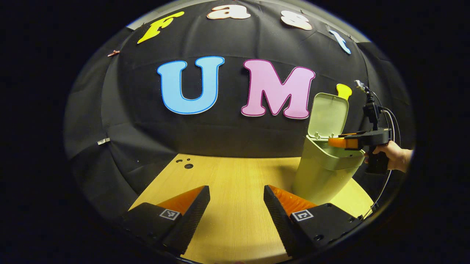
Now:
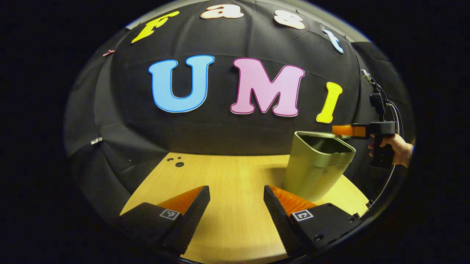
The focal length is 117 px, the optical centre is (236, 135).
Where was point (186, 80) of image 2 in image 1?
[196, 81]
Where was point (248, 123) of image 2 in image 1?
[259, 125]
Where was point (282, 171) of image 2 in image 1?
[292, 174]
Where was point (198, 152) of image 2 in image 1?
[208, 154]
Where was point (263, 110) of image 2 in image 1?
[274, 113]
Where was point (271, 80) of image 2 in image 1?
[282, 82]
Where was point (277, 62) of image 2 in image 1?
[287, 64]
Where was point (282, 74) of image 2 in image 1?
[292, 76]
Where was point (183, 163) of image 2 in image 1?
[192, 165]
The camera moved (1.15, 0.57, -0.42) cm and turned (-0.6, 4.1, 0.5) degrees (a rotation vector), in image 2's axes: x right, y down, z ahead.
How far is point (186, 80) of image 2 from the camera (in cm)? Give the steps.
In image 1: (196, 81)
Lens distortion: too large to triangulate
Depth by eye ≈ 43.9 cm
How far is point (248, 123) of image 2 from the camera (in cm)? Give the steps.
In image 1: (259, 125)
Lens distortion: small
Without the rotation = (259, 125) rotated by (0.6, -4.1, -0.5) degrees = (250, 124)
Disparity in x = 250 - 248 = 2 px, too small to triangulate
Depth by eye ≈ 57.6 cm
